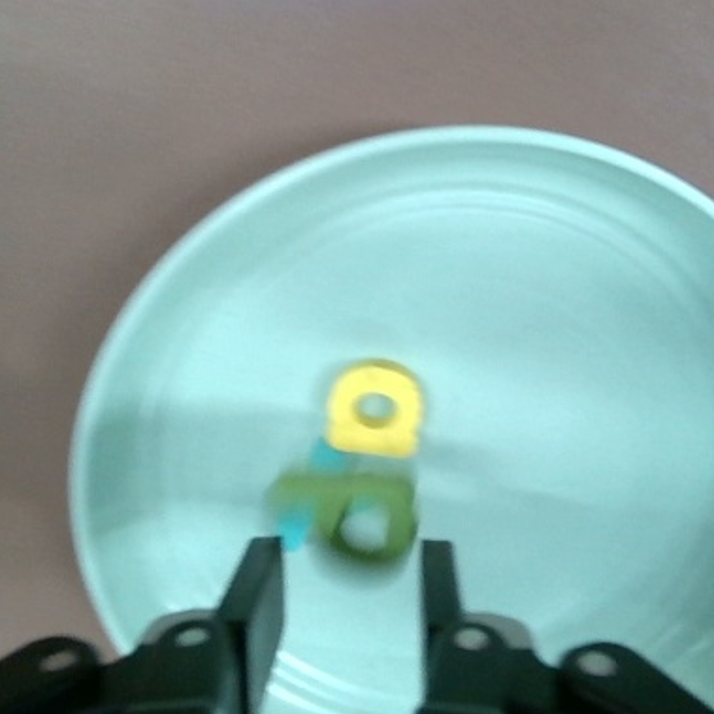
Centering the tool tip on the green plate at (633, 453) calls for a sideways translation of 77 mm right.
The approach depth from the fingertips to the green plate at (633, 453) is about 46 mm.
